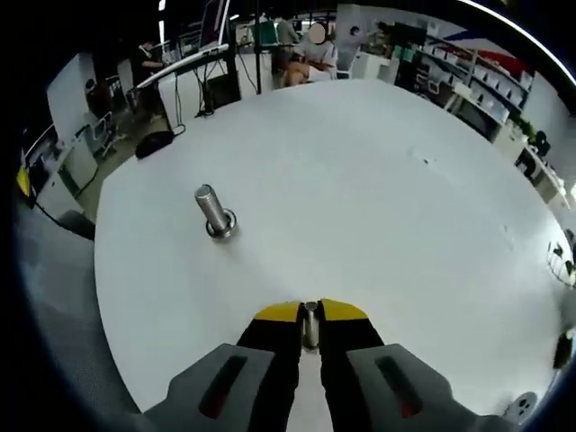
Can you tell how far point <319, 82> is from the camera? 0.580 m
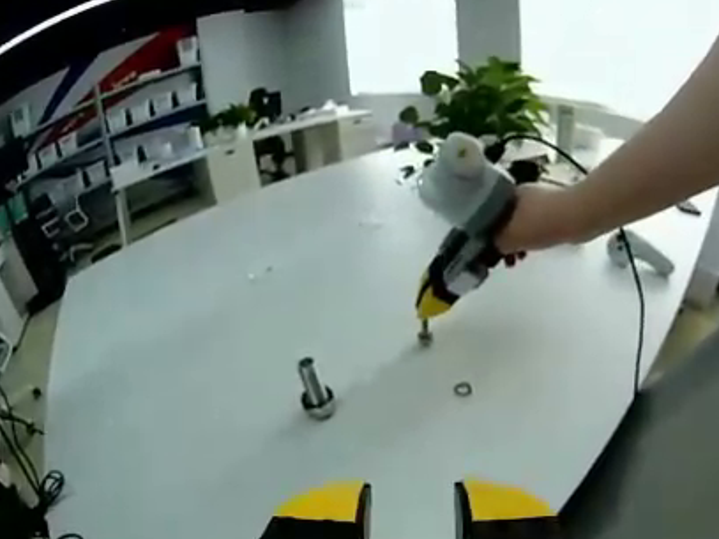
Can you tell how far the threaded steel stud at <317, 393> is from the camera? 0.352 m
